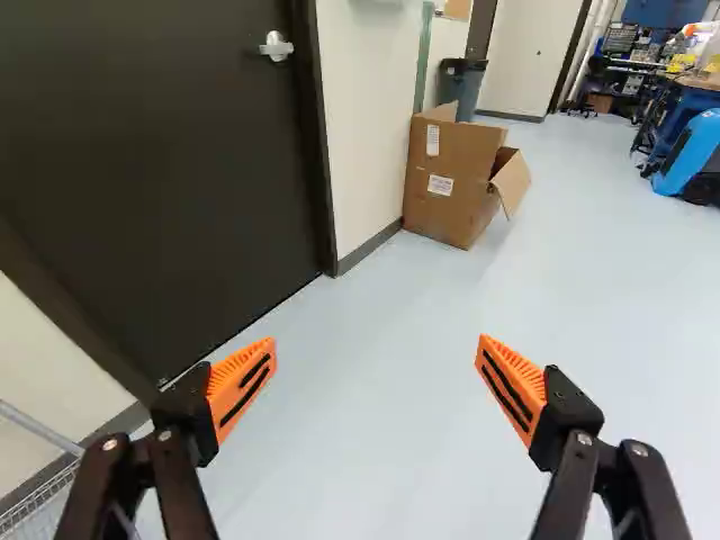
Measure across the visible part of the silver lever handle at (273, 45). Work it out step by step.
Actual size ≈ 8.1 cm
Edges: (265, 40), (288, 55)
Size in pixels = √((288 − 265)² + (55 − 40)²) = 27 px
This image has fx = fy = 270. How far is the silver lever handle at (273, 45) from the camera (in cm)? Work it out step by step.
Depth = focal length × actual size / size in pixels = 270 × 8.1 / 27 = 81.0 cm
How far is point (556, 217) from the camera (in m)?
2.065
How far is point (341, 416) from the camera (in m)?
0.944
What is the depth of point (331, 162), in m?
1.132
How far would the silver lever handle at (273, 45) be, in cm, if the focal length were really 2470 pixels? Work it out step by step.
Depth = focal length × actual size / size in pixels = 2470 × 8.1 / 27 = 741.0 cm
